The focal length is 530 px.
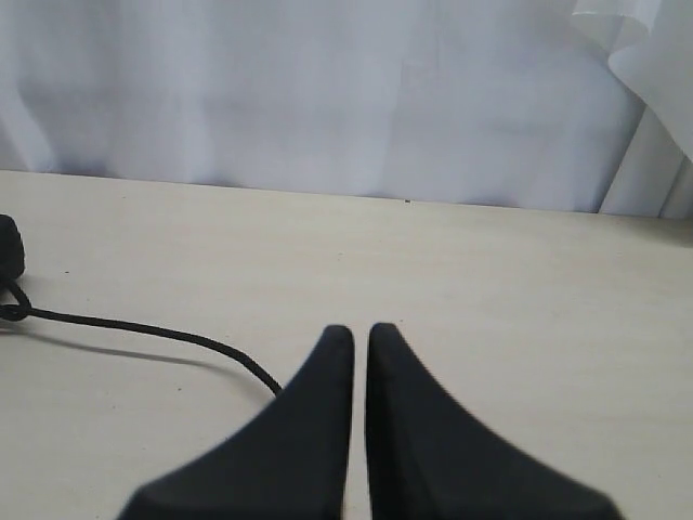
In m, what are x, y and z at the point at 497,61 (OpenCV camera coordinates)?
(0.180, -0.210, 0.634)

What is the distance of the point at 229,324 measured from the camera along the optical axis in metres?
0.463

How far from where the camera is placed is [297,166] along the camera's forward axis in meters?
0.714

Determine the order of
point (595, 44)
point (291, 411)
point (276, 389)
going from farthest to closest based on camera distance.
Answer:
point (595, 44)
point (276, 389)
point (291, 411)

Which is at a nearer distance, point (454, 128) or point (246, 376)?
point (246, 376)

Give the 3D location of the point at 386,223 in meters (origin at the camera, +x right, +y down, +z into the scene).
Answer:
(0.052, -0.019, 0.672)

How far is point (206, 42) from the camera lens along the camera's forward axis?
63.2 centimetres

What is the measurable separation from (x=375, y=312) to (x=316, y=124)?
0.954ft

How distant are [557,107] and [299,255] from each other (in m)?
0.371

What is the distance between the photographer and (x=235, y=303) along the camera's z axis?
49.1cm

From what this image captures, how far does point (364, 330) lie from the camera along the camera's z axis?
1.552 feet

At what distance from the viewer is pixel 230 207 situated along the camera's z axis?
66.7 cm

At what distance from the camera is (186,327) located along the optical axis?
0.453 m

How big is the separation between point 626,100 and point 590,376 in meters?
0.381

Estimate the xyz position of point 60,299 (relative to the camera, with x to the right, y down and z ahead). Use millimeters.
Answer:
(-249, 53, 471)

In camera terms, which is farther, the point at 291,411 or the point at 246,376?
the point at 246,376

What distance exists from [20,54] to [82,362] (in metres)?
0.436

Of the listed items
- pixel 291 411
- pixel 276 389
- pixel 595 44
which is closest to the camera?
pixel 291 411

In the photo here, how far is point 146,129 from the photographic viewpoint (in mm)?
691

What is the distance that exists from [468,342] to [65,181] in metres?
0.536

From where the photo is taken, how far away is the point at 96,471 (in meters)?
0.326

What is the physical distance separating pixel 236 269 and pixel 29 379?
207 mm
